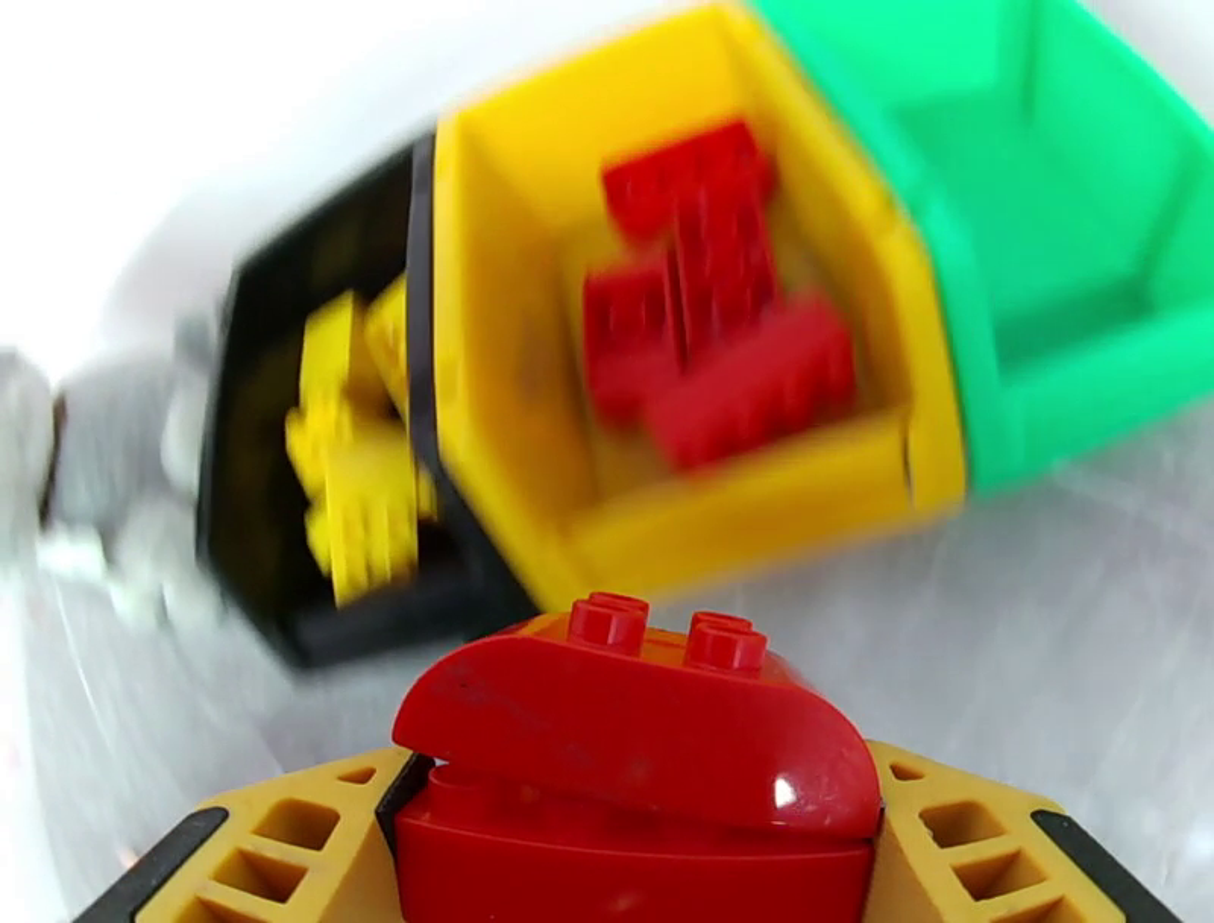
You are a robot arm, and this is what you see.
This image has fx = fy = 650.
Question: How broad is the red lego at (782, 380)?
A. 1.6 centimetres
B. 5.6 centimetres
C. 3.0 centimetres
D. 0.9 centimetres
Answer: C

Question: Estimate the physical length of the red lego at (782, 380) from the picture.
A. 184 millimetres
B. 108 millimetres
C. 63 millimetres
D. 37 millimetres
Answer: C

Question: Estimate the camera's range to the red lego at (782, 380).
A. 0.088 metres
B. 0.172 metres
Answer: B

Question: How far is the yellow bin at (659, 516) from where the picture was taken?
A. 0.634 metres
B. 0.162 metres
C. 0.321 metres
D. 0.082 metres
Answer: B

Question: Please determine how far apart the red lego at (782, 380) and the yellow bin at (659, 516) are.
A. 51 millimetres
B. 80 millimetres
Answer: A

